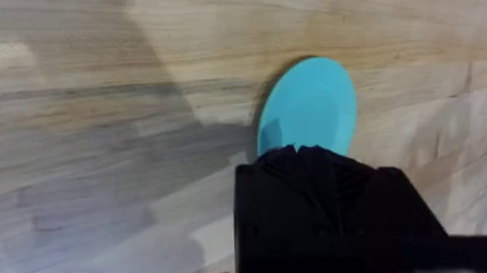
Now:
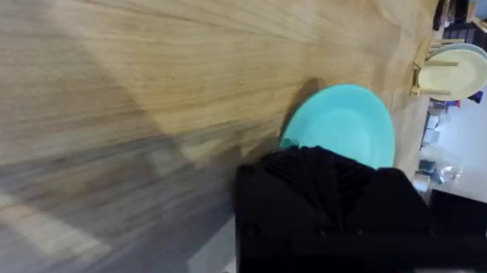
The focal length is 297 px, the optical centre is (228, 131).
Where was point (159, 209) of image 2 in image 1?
[150, 139]
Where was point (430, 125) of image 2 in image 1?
out of view
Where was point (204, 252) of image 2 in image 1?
[196, 183]
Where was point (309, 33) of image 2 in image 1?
[314, 1]
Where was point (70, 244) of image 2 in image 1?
[81, 149]
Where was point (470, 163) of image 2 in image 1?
out of view
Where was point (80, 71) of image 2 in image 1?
[81, 33]
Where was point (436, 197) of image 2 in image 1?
out of view
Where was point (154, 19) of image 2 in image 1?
out of view
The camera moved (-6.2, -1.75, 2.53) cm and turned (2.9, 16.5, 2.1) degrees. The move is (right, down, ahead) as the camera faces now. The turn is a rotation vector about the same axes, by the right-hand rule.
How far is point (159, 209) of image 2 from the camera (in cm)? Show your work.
Match in image 1: (150, 139)
Lens distortion: small
Without the rotation = (150, 139) rotated by (-2.9, -16.5, -2.1) degrees = (48, 161)
Parallax in x = 48 − 159 = -111 px
Pixels from centre = 48 − 228 = -180 px
Depth = (focal length × move right − pixels from centre × move ahead) / parallax = (297 × (-6.2) − (-180) × 2.53) / (-111) = (-1841.4 − (-455.4)) / (-111) = -1386 / (-111) = 12.5 cm
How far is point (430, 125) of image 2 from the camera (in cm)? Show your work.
Match in image 1: out of view, so can't triangulate
Depth ≈ 218.8 cm
